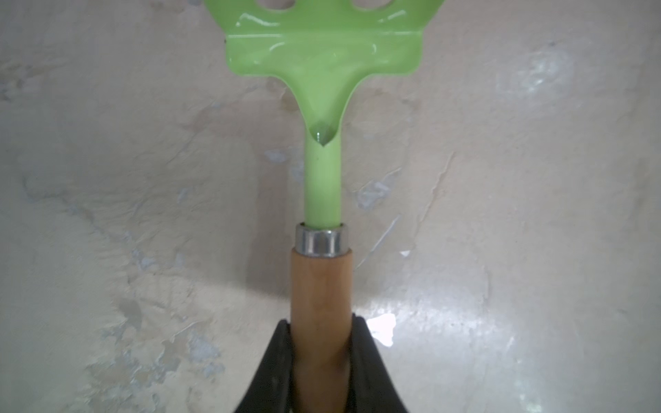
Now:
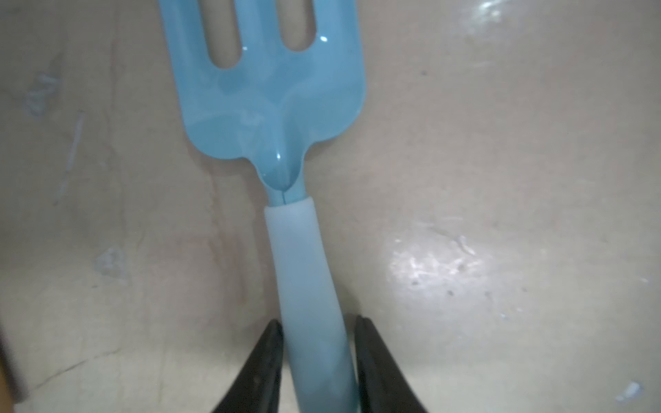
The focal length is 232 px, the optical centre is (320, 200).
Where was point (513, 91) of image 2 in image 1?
out of view
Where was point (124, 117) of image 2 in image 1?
[432, 225]
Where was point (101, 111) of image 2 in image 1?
[415, 217]
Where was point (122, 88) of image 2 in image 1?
[438, 205]
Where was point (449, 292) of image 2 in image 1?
out of view
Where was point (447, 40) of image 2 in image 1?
out of view
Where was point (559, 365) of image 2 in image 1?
out of view
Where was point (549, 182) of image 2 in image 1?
out of view
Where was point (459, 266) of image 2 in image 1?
out of view
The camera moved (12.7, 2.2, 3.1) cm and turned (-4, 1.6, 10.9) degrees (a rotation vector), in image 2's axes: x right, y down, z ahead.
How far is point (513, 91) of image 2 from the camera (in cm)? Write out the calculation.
Same point in image 1: out of view, so can't triangulate
Depth: about 7.8 cm
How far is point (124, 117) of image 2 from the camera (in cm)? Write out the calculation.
Same point in image 1: (432, 225)
Lens distortion: small
With the camera's turn undone = (432, 225) rotated by (4, -1.6, -10.9) degrees = (425, 188)
Disparity in x = 425 - 124 = 301 px
Pixels from centre = 425 - 320 = 105 px
Depth = (focal length * move right - pixels from centre * move ahead) / disparity = (232 * 12.7 - 105 * 3.1) / 301 = (2946.4 - 325.5) / 301 = 2620.9 / 301 = 8.7 cm
